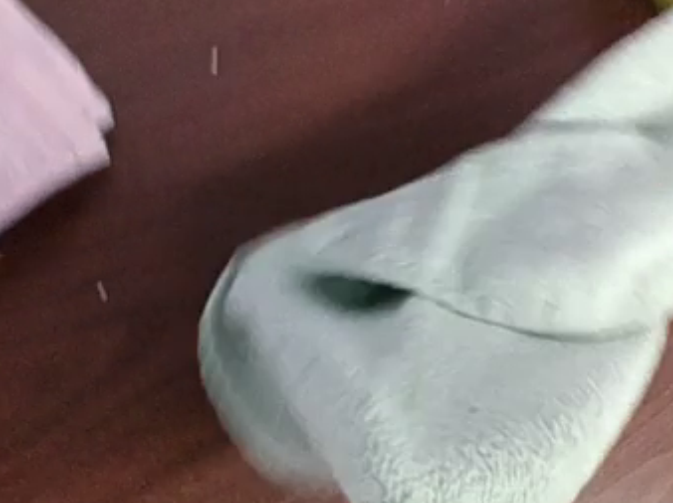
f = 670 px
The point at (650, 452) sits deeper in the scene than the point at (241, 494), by 0.046 m.
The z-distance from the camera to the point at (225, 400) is 0.270 m.
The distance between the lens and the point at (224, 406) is 0.271 m.
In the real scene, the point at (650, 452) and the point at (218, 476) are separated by 0.215 m, point to point.
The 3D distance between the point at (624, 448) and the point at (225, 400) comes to 0.197 m.
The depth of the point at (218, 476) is 0.265 m.
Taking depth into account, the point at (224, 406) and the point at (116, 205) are 0.099 m apart.
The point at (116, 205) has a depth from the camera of 0.286 m.
